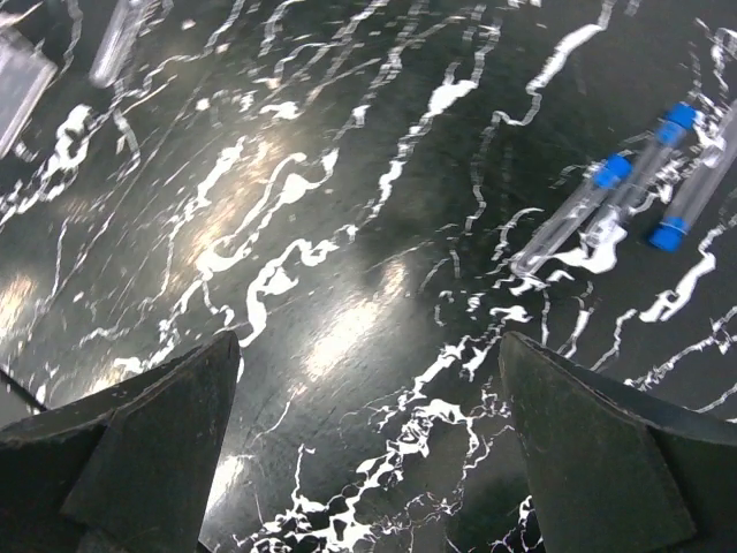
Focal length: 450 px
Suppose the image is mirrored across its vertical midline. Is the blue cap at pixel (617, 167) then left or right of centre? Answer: Left
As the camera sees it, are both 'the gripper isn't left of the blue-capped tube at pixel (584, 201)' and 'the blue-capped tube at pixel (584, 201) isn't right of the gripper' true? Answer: No
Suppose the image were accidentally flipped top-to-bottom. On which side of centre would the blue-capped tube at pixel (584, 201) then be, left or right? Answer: Right
